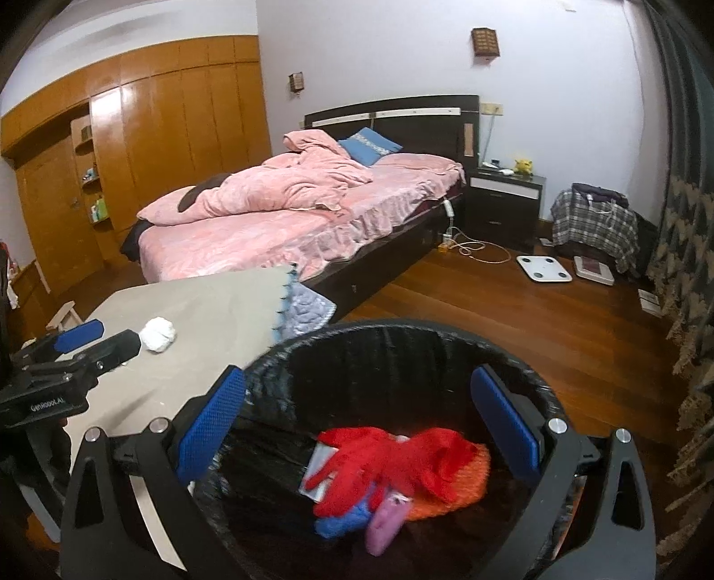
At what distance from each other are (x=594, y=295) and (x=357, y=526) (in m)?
1.568

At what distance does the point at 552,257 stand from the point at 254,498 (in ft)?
6.161

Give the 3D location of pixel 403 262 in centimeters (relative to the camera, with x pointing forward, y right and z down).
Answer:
(141.5, 24.0, -14.1)

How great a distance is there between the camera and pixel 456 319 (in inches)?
43.26

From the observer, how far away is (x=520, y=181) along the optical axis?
1.333m

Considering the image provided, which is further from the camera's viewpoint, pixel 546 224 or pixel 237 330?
pixel 546 224

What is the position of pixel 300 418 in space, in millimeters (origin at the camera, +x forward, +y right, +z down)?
(307, -70, 157)

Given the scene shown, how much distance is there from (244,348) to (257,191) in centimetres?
92.8

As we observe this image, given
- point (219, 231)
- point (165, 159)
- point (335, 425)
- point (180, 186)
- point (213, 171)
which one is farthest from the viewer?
point (213, 171)

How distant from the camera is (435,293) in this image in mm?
1271

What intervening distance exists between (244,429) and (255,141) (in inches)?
148.36

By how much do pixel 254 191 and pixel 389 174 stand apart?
84.0cm

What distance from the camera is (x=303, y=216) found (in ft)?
3.326

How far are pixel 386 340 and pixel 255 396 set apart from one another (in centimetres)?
16.7

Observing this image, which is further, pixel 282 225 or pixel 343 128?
pixel 343 128

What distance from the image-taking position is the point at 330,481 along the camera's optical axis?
26.6cm

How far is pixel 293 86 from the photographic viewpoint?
7.952ft

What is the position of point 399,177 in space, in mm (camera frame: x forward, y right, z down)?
(1484, 245, -649)

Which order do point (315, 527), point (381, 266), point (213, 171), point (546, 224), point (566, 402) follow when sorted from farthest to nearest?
point (213, 171), point (546, 224), point (381, 266), point (566, 402), point (315, 527)

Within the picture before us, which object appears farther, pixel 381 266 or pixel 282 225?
pixel 381 266

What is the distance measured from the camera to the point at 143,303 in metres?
0.479

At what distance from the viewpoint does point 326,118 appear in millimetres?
2440

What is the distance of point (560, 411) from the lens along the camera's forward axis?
181 mm
